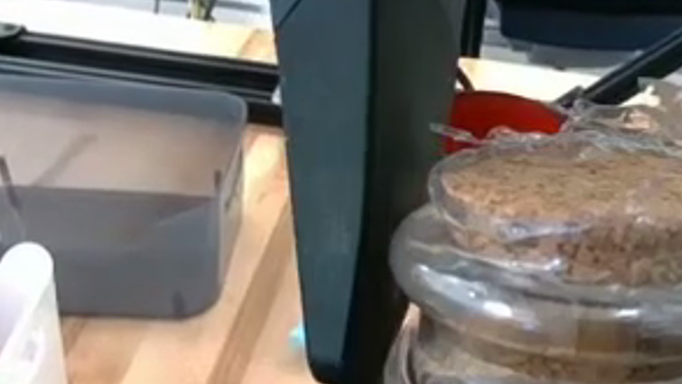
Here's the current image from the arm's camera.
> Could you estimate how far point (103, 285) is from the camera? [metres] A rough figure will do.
Point (103, 285) sits about 0.45 metres away.
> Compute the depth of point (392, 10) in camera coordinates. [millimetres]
The depth is 79 millimetres.
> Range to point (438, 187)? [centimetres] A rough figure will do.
I'd estimate 7 centimetres.
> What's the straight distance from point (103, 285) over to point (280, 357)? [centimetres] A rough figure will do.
That's roughly 11 centimetres.
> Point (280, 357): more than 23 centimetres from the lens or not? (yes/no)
Yes
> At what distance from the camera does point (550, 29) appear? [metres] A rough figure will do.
Roughly 1.14 metres.
